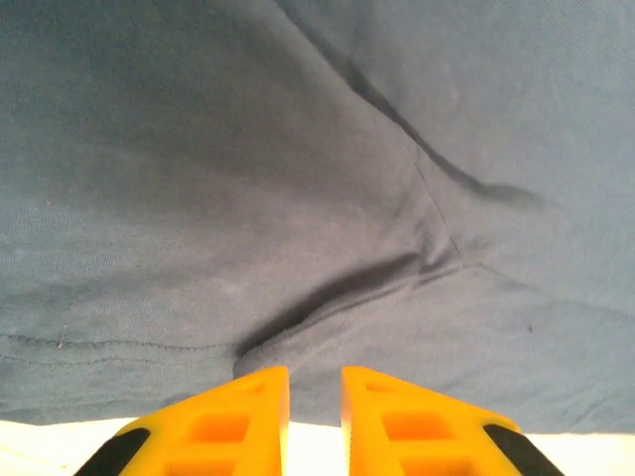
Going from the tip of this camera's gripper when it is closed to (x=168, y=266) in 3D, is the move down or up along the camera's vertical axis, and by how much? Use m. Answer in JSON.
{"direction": "up", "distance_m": 0.026}

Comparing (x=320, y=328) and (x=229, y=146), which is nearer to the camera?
(x=229, y=146)

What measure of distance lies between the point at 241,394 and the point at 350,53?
98mm

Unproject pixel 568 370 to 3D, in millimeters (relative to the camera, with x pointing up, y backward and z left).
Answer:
(-82, -242, -161)

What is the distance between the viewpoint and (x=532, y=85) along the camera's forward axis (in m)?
0.140

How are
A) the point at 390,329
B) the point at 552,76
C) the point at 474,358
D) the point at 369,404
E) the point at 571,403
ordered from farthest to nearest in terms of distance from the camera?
1. the point at 571,403
2. the point at 474,358
3. the point at 390,329
4. the point at 552,76
5. the point at 369,404

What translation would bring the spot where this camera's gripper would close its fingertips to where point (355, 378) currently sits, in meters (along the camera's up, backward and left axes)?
(0.006, 0.011, -0.008)

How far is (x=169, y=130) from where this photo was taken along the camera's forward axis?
111mm

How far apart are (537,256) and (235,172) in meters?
0.147

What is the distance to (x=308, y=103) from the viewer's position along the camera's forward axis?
11.9cm

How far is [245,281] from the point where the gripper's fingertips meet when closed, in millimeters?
58

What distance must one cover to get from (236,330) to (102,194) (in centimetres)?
6.9

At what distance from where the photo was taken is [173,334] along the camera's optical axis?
14.2cm

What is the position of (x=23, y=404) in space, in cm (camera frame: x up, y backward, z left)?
(-5.8, -13.6, 10.2)

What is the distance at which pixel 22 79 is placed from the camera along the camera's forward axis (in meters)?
0.095

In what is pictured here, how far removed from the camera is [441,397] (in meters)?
0.073

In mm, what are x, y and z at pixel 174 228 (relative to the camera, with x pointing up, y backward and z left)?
(3, -124, 44)

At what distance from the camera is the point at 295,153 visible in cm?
12.5

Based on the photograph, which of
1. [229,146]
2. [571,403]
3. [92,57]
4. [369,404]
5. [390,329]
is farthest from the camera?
[571,403]

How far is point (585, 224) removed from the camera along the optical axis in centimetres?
18.4

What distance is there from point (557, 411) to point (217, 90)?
0.293 meters

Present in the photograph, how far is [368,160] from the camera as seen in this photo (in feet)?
0.439

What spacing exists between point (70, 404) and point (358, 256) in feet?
0.395

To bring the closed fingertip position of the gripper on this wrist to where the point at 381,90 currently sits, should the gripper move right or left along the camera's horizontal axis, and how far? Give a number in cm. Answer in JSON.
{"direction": "right", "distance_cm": 2.1}

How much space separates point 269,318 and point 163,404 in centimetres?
5.6

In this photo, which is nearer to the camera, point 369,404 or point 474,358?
point 369,404
